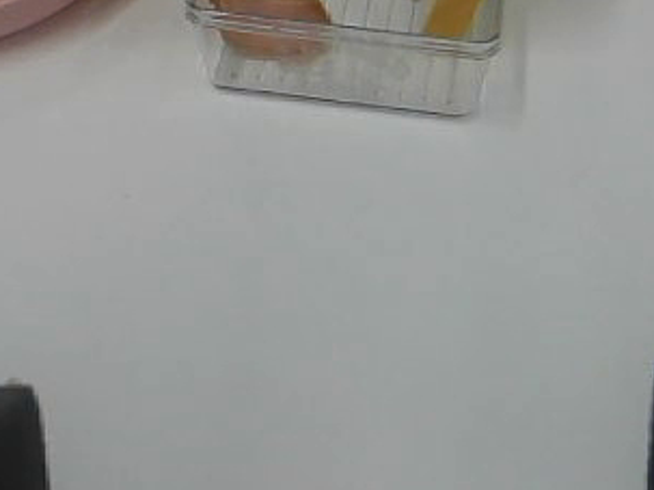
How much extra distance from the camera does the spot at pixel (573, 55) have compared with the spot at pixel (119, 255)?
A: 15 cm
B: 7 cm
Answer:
B
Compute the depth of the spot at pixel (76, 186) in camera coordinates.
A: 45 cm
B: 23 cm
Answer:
A
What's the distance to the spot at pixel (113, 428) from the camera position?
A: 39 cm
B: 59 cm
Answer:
A
